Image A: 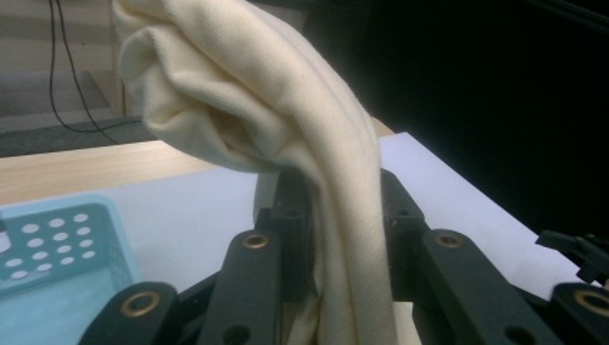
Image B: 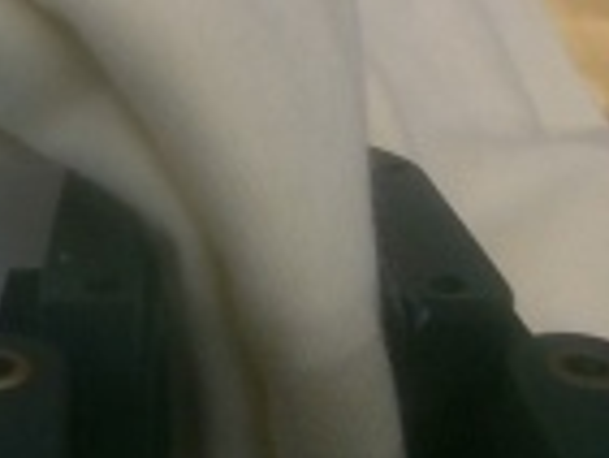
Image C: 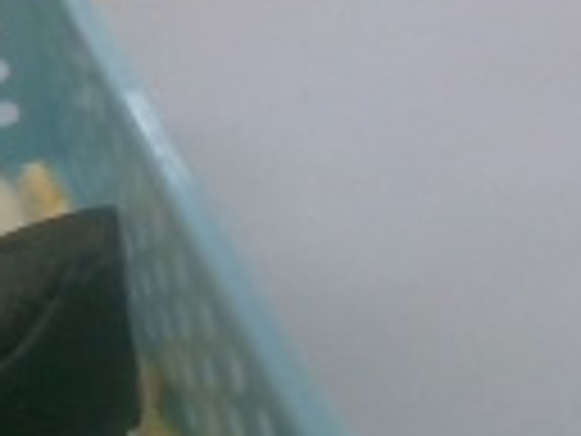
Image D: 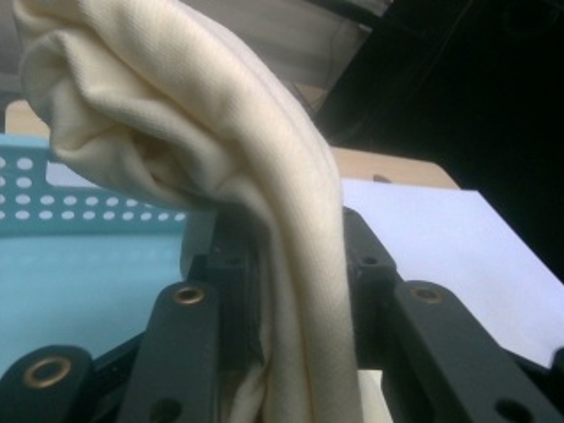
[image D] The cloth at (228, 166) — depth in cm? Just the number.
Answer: 8.4
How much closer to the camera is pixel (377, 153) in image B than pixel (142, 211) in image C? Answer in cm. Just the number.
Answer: 12.1
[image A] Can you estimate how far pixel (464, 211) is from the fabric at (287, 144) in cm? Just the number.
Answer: 56.1
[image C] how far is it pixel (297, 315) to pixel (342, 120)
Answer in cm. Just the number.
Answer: 9.7
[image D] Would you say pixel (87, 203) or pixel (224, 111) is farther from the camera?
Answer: pixel (87, 203)
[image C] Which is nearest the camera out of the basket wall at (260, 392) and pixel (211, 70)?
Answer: basket wall at (260, 392)
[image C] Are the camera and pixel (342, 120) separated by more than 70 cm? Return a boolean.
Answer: False
